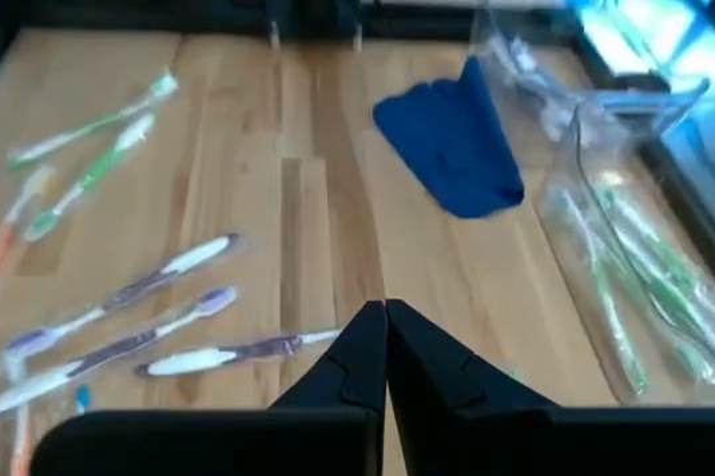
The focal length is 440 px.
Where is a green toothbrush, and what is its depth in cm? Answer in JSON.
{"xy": [136, 129], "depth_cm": 43.8}
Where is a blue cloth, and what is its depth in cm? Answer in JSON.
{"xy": [437, 121], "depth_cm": 49.2}
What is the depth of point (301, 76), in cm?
52.1
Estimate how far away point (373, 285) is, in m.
0.37
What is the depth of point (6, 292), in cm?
33.3
